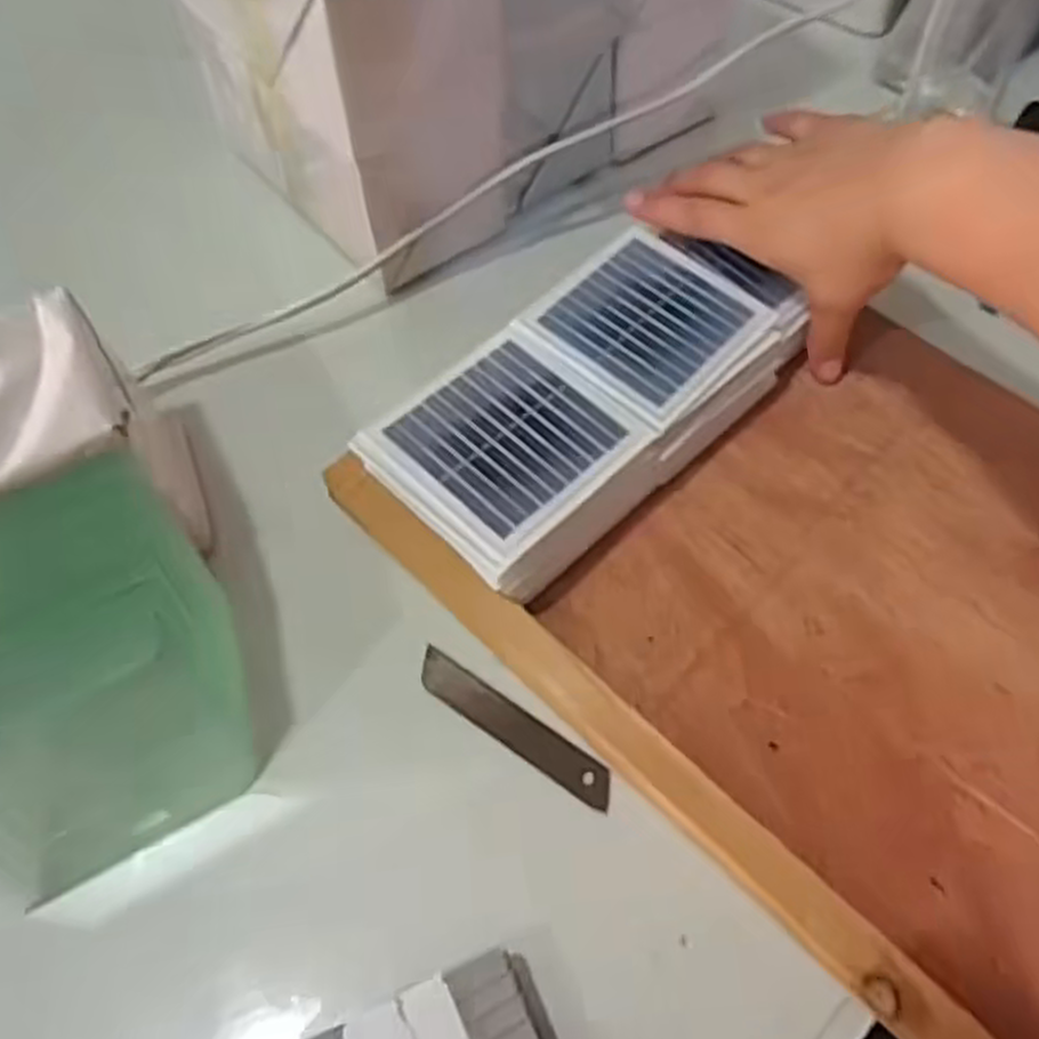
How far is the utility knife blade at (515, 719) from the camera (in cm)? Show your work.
Endpoints: (422, 662), (609, 796)
True span ≈ 10.0 cm
Apparent span = √((609 − 422)² + (796 − 662)²) = 230 px
Focal length ≈ 900 px
Depth = focal length × true span ÷ apparent span = 900 × 10.0 ÷ 230 = 39.1 cm
